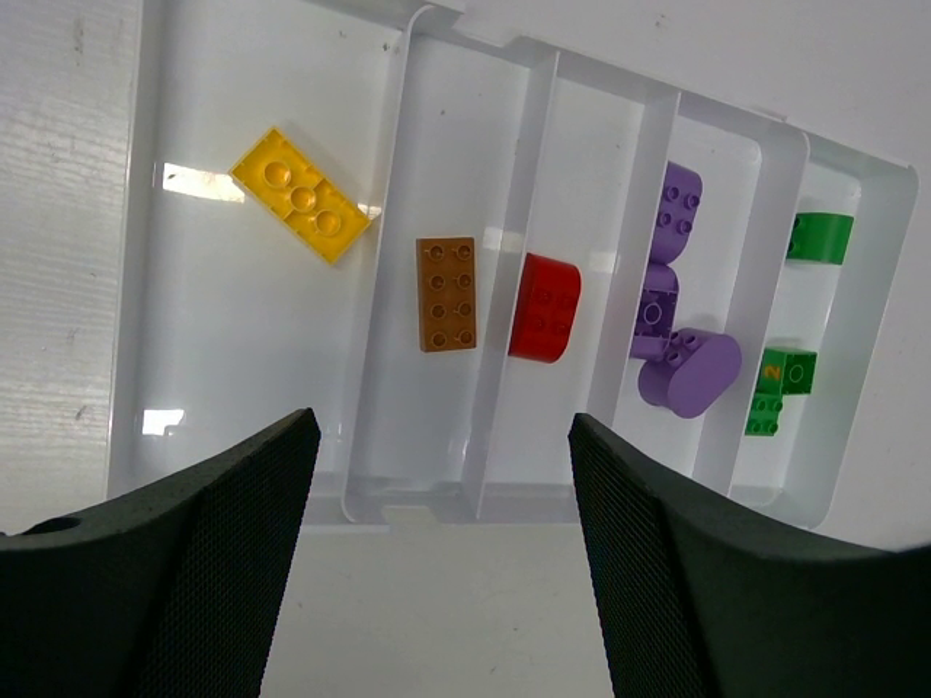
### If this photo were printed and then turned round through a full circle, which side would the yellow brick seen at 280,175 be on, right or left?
left

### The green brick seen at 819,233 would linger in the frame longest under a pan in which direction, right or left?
right

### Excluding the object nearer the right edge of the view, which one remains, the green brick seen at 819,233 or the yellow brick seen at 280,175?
the yellow brick

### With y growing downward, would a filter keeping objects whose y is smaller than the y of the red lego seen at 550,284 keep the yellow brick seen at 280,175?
yes

